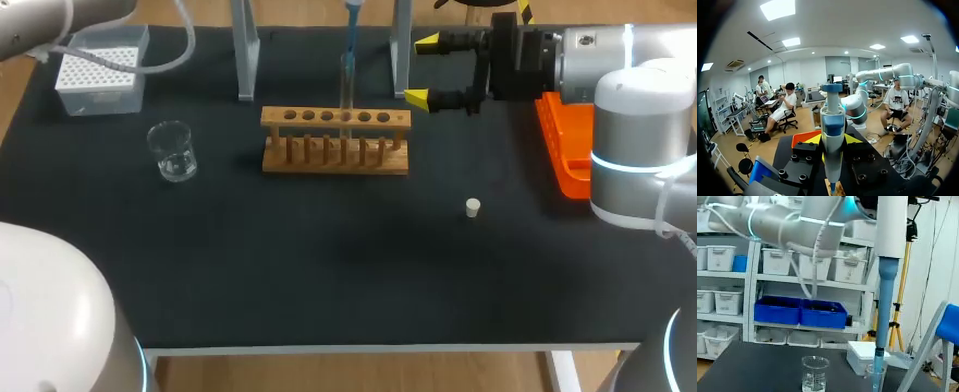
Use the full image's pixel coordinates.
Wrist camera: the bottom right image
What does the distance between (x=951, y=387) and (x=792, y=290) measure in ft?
7.058

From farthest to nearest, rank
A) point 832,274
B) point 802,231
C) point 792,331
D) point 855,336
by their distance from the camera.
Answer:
point 855,336
point 792,331
point 832,274
point 802,231

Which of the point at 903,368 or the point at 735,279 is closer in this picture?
the point at 903,368

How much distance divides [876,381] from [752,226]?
18.14 inches

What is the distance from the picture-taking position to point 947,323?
1.180 ft

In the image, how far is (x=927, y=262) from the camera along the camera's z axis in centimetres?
250.7

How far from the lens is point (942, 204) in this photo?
2451 millimetres

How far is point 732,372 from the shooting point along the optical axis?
20.27 inches

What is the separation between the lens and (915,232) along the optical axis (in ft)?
6.304

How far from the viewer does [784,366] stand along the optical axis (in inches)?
23.64

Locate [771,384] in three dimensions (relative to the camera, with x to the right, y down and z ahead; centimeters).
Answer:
(-15.0, 22.4, 49.0)

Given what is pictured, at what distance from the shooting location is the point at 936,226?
8.110 feet

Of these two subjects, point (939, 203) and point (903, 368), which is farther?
point (939, 203)

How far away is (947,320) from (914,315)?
238.3 cm

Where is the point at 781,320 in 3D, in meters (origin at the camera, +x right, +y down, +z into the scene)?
(-0.418, 0.228, 1.850)

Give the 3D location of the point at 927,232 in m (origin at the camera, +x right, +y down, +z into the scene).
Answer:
(1.263, -0.849, 2.468)

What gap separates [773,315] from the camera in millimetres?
1834

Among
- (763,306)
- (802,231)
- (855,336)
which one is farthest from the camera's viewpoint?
(855,336)

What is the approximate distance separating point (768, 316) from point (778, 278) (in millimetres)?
348

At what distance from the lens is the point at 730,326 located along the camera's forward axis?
2122 millimetres

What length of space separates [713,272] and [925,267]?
2.433 m

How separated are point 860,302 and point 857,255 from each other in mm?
844

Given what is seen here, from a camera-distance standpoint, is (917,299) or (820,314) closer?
(820,314)
